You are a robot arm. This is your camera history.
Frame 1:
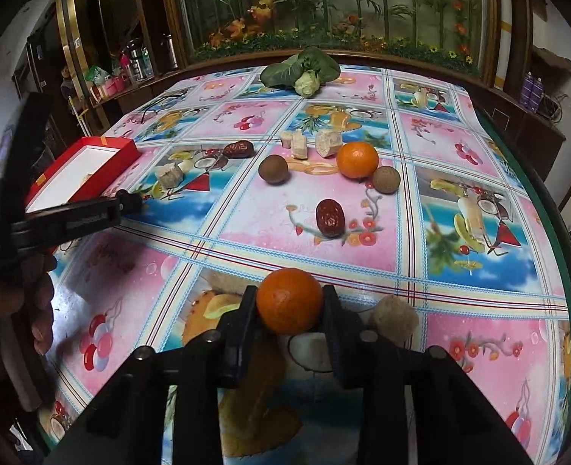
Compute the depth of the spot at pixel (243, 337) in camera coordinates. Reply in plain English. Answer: The spot at pixel (243, 337) appears at a camera distance of 74 mm.
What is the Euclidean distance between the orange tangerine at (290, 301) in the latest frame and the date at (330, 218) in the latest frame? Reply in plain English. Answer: The actual distance between the orange tangerine at (290, 301) in the latest frame and the date at (330, 218) in the latest frame is close to 69 mm.
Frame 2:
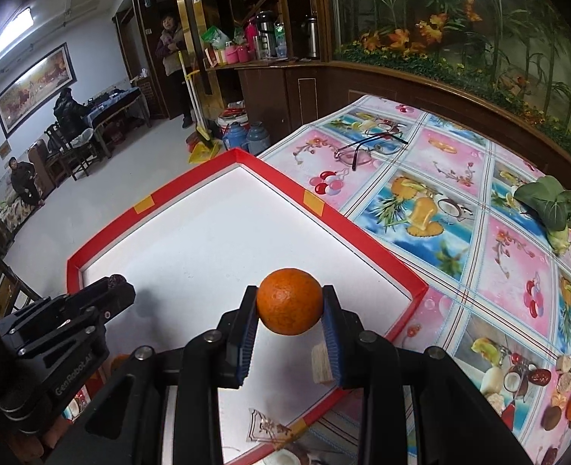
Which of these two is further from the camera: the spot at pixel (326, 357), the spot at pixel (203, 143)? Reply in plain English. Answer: Comparing the spot at pixel (203, 143) and the spot at pixel (326, 357), the more distant object is the spot at pixel (203, 143).
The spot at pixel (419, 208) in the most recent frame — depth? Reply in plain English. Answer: From where the picture was taken, the spot at pixel (419, 208) in the most recent frame is about 233 mm away.
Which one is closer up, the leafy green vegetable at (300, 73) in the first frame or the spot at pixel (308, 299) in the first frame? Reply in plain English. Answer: Looking at the leafy green vegetable at (300, 73) in the first frame and the spot at pixel (308, 299) in the first frame, the camera sits closer to the spot at pixel (308, 299) in the first frame.
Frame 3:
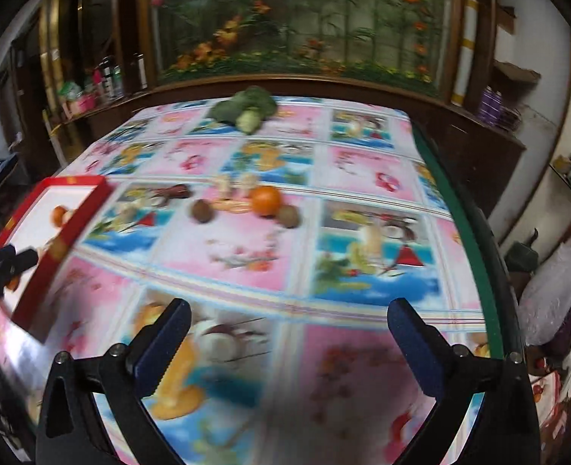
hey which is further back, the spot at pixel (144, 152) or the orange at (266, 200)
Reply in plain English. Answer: Comparing how far the spot at pixel (144, 152) and the orange at (266, 200) are from the camera, the farther is the spot at pixel (144, 152).
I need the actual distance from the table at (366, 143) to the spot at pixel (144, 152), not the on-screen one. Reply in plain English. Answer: The spot at pixel (144, 152) lies at a distance from the table at (366, 143) of about 426 mm.
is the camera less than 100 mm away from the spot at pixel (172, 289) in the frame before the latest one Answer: No.
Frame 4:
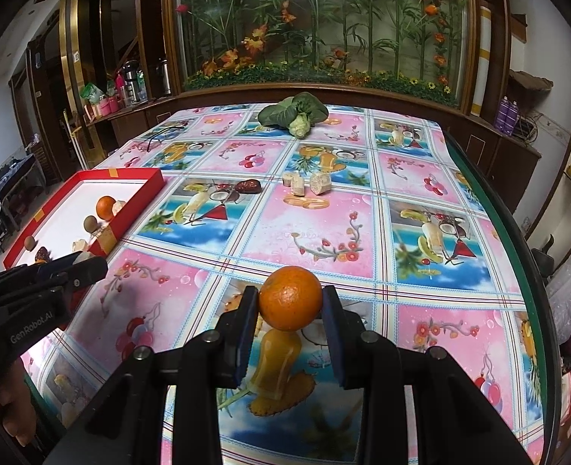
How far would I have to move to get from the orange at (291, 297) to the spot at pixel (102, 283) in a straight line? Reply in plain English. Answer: Measured in 3D, the distance from the orange at (291, 297) to the spot at pixel (102, 283) is 221 mm.
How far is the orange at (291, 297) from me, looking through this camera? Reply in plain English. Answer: The depth at the orange at (291, 297) is 103 mm.
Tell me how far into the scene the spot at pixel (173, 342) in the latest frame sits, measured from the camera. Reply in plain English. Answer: The spot at pixel (173, 342) in the latest frame sits 153 mm from the camera.
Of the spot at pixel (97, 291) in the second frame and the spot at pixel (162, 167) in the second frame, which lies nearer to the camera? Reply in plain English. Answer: Checking the spot at pixel (97, 291) in the second frame against the spot at pixel (162, 167) in the second frame, the one with less depth is the spot at pixel (97, 291) in the second frame.
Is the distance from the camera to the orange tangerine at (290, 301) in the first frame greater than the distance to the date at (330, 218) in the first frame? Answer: No.
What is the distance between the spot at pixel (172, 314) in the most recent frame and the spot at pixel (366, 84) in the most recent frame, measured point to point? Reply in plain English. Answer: Measured in 3D, the distance from the spot at pixel (172, 314) in the most recent frame to the spot at pixel (366, 84) in the most recent frame is 1334 mm.
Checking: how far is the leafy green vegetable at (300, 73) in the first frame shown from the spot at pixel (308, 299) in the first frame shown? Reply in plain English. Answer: A string stretched from the leafy green vegetable at (300, 73) in the first frame shown to the spot at pixel (308, 299) in the first frame shown would measure 361 mm.
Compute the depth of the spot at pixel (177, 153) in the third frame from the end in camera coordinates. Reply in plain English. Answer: The spot at pixel (177, 153) in the third frame from the end appears at a camera distance of 2060 mm.
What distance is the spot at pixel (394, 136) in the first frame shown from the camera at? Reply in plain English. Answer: The distance between the lens and the spot at pixel (394, 136) in the first frame shown is 241 mm.
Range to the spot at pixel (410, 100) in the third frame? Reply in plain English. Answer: The camera is separated from the spot at pixel (410, 100) in the third frame by 955 mm.
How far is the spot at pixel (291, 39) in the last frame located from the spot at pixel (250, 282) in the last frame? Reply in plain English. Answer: The spot at pixel (250, 282) in the last frame lies at a distance from the spot at pixel (291, 39) in the last frame of about 1345 mm.
